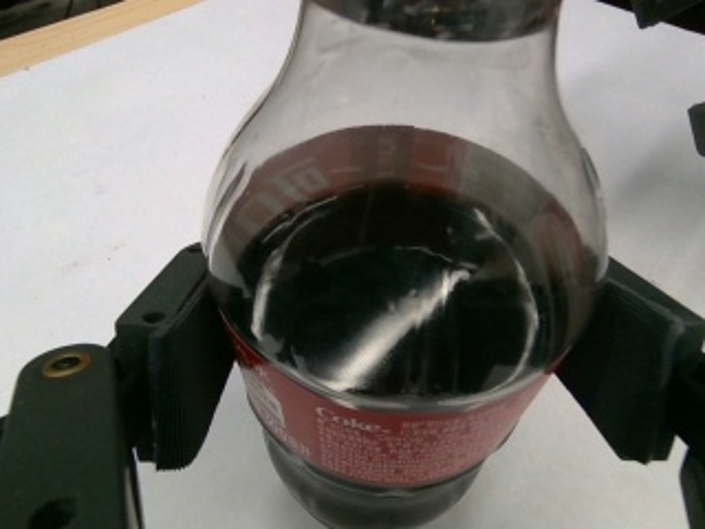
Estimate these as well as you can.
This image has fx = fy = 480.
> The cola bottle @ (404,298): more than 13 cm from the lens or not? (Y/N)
N.
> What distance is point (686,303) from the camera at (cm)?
Approximately 21.5 cm.
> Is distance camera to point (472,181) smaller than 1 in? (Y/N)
N.
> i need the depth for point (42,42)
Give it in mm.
Approximately 371 mm.
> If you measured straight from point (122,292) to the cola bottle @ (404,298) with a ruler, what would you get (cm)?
Approximately 17.6 cm.
